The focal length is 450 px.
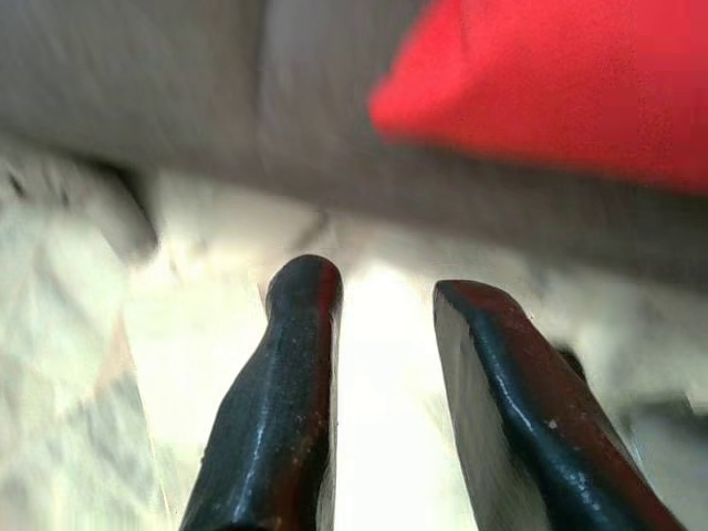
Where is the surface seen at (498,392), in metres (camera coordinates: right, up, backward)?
(0.019, -0.018, -0.062)

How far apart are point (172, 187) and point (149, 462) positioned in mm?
511

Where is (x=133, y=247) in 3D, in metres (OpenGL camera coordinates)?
(-0.407, 0.032, -0.821)

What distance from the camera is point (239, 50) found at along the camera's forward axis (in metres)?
0.347

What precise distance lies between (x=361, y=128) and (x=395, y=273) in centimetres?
40.4

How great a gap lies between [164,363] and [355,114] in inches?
26.70

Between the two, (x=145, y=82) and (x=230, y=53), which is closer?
(x=230, y=53)

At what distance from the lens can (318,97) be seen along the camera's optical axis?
336 millimetres

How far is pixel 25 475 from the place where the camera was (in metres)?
0.900

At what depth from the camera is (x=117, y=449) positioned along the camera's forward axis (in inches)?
32.96

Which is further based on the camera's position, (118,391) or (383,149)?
(118,391)

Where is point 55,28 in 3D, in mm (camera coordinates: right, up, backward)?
(-271, 213, -404)

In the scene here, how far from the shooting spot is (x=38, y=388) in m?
0.911

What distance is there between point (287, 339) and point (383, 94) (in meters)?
0.265

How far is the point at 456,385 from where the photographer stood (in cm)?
8.4

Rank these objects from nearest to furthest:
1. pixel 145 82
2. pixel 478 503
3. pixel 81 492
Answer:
pixel 478 503, pixel 145 82, pixel 81 492

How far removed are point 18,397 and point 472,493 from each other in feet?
3.733

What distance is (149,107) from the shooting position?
412mm

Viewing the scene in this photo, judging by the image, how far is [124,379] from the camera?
2.797 feet

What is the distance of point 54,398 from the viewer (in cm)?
89.9

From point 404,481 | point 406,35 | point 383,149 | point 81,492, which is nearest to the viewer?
point 406,35

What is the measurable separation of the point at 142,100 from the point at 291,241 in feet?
1.312

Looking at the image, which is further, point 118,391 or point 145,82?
point 118,391
